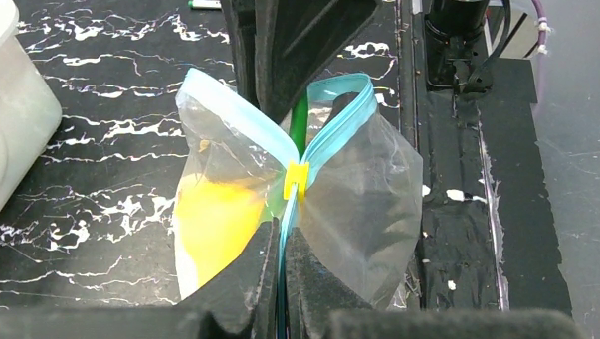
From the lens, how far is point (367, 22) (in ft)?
0.71

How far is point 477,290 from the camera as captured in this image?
14.48 inches

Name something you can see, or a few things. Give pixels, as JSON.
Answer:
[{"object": "teal zipper", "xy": [339, 124]}]

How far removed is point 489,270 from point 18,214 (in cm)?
46.4

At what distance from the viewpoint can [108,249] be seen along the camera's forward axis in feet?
1.34

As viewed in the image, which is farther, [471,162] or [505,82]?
[505,82]

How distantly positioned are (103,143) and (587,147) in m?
0.51

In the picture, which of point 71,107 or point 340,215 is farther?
point 71,107

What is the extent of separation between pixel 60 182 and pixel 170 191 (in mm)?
127

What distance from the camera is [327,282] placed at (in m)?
0.09

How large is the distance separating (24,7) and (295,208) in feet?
2.17

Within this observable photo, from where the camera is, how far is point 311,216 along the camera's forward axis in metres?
0.17

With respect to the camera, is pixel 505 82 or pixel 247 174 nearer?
pixel 247 174

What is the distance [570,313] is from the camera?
351 mm

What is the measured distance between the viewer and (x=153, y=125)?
0.48m

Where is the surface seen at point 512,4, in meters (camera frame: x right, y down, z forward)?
(0.263, -0.204, 0.542)

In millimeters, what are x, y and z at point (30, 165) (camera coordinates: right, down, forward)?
(-292, -4, 454)

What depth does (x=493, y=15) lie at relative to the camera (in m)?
0.53
